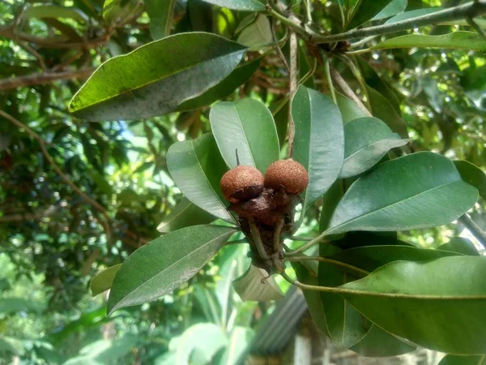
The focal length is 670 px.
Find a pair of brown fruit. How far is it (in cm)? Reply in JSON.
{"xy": [257, 181], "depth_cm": 36.6}
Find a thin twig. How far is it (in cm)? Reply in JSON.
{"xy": [292, 90], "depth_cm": 45.4}
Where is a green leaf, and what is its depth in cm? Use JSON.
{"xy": [156, 78], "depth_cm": 45.3}
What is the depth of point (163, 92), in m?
0.458
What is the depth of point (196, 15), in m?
0.592
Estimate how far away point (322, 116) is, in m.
0.447
